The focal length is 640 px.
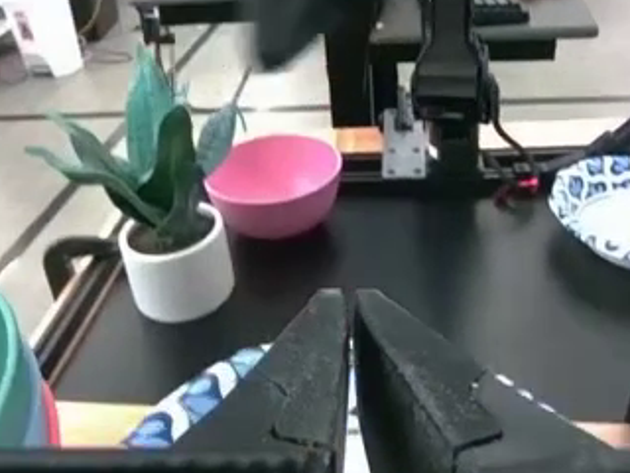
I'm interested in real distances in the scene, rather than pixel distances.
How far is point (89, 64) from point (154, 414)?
402.8 centimetres

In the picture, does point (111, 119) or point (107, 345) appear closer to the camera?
point (107, 345)

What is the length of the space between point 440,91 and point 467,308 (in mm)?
230

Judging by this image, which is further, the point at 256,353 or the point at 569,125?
the point at 569,125

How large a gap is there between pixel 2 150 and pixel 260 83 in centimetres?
132.3

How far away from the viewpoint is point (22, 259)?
223.7 centimetres

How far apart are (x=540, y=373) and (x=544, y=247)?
16.8 centimetres

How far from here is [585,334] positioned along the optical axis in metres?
0.537

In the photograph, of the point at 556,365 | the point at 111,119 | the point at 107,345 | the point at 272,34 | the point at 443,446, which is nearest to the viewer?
the point at 443,446

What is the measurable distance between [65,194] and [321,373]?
2726 mm

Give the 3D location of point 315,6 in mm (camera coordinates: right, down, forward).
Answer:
(0, -77, 212)

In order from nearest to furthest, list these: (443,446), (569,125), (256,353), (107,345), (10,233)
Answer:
(443,446) → (256,353) → (107,345) → (569,125) → (10,233)

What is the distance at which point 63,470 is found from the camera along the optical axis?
0.115 feet

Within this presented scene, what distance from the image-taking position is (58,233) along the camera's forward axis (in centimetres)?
235.2

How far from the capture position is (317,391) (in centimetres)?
7.0

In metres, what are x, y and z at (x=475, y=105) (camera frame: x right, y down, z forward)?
(0.167, -0.138, 0.669)

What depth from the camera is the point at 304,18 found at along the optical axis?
20.8 cm

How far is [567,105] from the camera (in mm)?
2820

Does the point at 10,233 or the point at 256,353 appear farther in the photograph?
the point at 10,233

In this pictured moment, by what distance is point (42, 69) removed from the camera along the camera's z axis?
381.6 centimetres

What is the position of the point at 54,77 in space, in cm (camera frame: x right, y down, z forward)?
(-157.4, -95.4, 373.5)

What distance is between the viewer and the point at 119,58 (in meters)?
3.923

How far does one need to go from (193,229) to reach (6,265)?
1.908 metres
